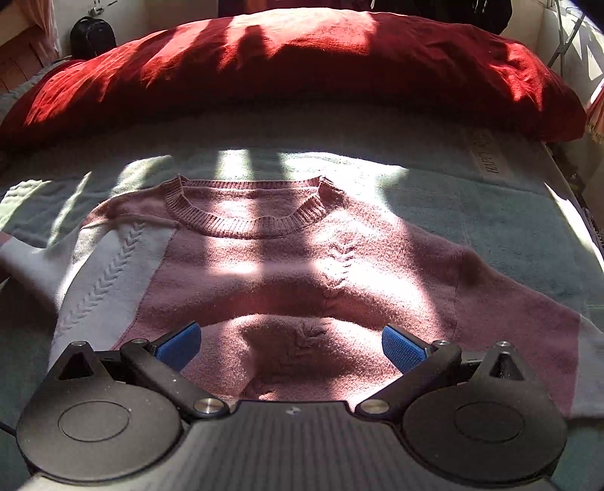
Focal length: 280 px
Prompt: i need the depth for the surface at (x=318, y=284)
Report lengths in inches. Leave out the unit.
Response: 9.2

Prompt: Give an estimate of the distance between the surface at (x=287, y=167) and the surface at (x=318, y=284). Report lengths in inches. Leave out the unit.
Response: 7.3

Prompt: Does the surface at (x=483, y=368) appear deeper in the image than the surface at (x=287, y=167)?
Response: No

Prompt: In this image, which is closer: the surface at (x=228, y=193) or the surface at (x=160, y=161)?
Response: surface at (x=228, y=193)

